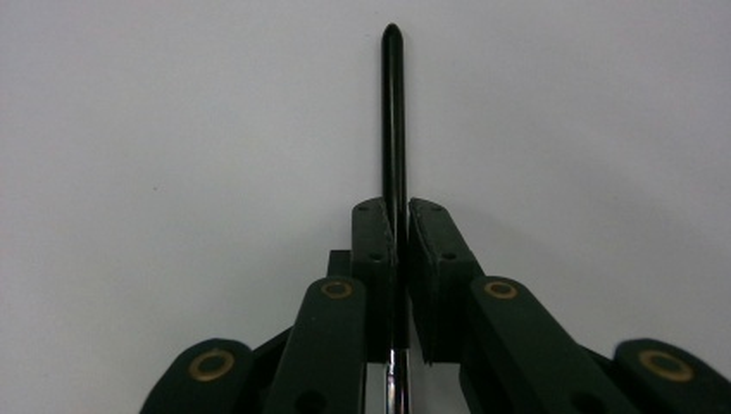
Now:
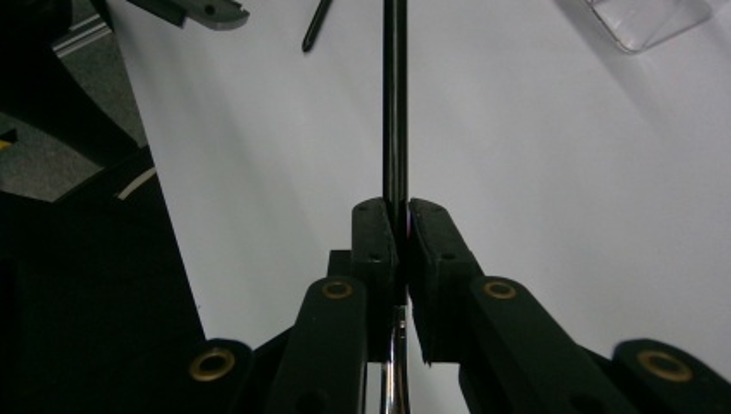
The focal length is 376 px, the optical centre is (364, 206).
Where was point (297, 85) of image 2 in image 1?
out of view
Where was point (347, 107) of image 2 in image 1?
out of view
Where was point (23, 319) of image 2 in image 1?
out of view
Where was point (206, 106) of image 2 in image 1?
out of view
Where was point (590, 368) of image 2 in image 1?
on the gripper
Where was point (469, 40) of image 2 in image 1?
out of view
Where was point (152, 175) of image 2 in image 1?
out of view
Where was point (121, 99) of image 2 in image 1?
out of view
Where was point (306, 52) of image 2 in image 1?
out of view
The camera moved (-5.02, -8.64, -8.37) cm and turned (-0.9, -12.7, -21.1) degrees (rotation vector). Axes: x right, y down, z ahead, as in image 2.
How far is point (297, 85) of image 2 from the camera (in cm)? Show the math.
Match in image 1: out of view, so can't triangulate
Estimated depth ≈ 25.6 cm
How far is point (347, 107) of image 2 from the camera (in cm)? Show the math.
Match in image 1: out of view, so can't triangulate
Estimated depth ≈ 24.7 cm
